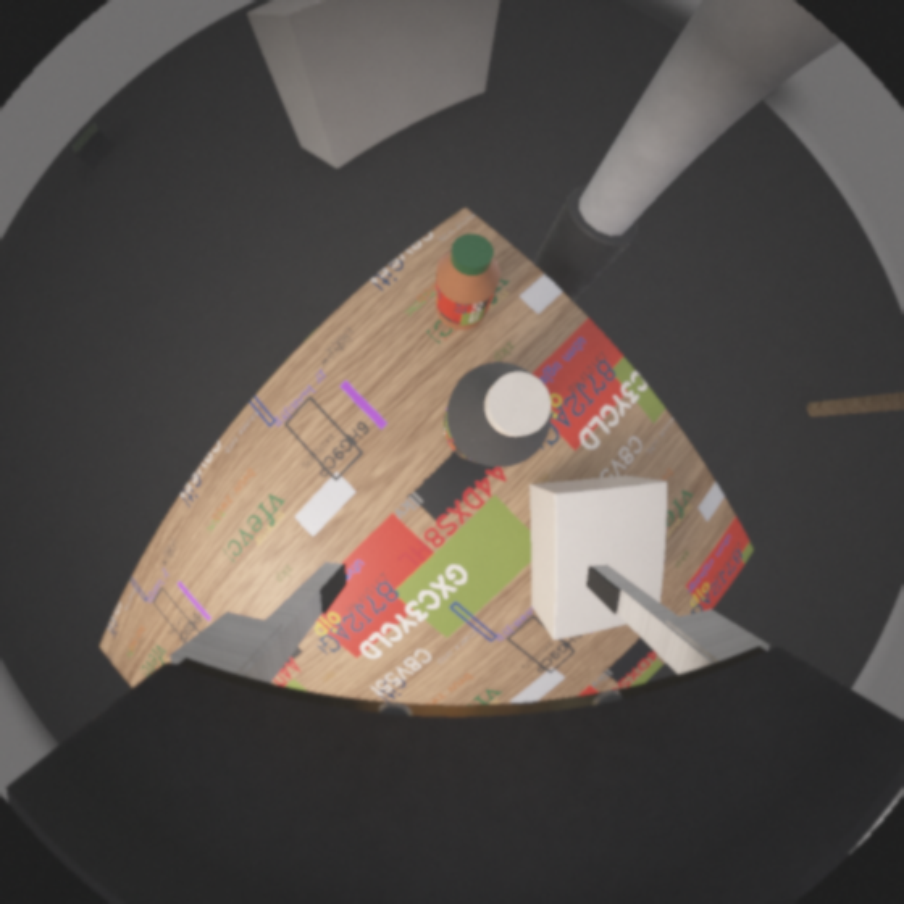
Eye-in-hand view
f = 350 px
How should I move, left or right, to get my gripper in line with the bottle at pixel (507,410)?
Right.

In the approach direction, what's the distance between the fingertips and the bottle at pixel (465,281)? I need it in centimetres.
10.8 centimetres.

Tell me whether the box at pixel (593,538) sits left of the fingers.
No.

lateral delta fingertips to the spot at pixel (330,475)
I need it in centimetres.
11.9 centimetres left.

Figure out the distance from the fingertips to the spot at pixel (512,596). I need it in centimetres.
22.6 centimetres.

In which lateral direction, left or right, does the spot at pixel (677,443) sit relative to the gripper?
Right.

